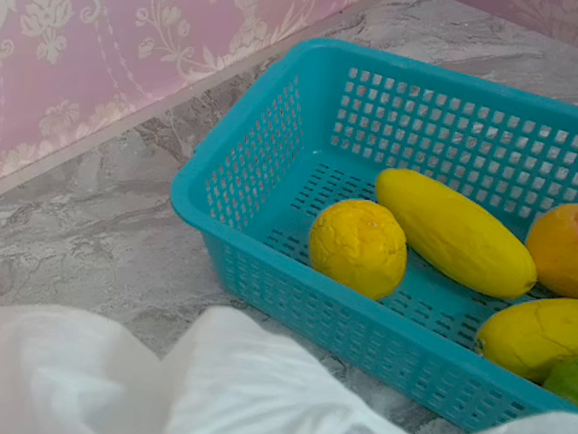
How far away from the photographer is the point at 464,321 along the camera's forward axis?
0.553 metres

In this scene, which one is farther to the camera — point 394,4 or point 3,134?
point 394,4

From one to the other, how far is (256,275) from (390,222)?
118mm

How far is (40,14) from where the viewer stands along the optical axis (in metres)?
0.513

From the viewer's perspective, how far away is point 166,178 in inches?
23.90

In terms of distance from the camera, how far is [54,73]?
56.5 cm

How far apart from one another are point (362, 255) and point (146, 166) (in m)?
0.239

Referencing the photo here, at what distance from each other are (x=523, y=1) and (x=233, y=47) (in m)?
0.415

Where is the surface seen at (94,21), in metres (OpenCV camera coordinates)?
(-0.197, -0.192, 0.569)

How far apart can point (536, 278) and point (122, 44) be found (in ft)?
1.387

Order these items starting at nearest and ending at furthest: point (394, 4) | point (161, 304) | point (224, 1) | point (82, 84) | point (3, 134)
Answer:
1. point (161, 304)
2. point (3, 134)
3. point (82, 84)
4. point (224, 1)
5. point (394, 4)

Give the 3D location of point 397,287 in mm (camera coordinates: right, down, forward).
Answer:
(76, 49, 529)

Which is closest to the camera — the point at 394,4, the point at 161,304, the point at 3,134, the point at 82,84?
the point at 161,304

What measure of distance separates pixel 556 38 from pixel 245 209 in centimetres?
50.0

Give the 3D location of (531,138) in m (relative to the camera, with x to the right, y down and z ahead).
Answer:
(0.190, -0.067, 0.590)

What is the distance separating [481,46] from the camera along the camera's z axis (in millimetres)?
829

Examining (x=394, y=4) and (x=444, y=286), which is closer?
(x=444, y=286)

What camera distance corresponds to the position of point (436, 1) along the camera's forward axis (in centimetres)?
90.1

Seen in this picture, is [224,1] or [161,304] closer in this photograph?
[161,304]

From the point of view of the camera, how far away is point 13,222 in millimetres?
531

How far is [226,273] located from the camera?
49.9 centimetres

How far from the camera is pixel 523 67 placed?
0.804 m

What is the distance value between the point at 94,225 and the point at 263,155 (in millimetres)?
175
